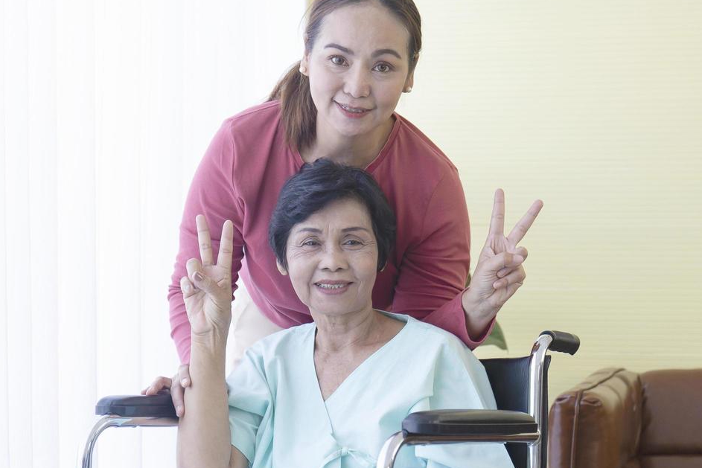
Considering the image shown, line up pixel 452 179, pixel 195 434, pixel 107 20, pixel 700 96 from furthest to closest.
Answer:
1. pixel 700 96
2. pixel 107 20
3. pixel 452 179
4. pixel 195 434

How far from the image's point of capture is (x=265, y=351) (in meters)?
1.63

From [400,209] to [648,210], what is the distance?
173cm

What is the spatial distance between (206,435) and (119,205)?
0.91m

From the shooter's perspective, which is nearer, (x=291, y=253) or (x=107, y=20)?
(x=291, y=253)

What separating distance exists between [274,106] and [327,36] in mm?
227

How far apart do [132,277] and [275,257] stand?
642 millimetres

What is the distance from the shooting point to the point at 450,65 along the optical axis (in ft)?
11.0

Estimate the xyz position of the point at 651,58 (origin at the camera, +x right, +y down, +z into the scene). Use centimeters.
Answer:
(98, -57, 325)

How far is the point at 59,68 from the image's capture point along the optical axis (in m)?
2.04

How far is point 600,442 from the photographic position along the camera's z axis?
2492mm

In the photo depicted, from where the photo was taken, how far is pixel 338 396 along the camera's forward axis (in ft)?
4.98

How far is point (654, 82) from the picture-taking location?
325 cm

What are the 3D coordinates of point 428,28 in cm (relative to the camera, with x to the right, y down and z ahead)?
(26, -70, 339)

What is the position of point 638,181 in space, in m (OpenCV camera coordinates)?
(0.94, -0.17, 3.25)

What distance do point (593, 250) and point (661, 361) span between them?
422 mm

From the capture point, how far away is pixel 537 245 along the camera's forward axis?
329 centimetres

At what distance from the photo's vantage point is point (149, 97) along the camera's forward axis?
2405mm

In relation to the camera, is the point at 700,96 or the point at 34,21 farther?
the point at 700,96

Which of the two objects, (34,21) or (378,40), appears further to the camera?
(34,21)

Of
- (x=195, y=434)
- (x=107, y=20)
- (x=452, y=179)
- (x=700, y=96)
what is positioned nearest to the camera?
(x=195, y=434)

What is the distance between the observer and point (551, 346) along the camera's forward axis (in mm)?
1515

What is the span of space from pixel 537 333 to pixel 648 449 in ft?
1.63
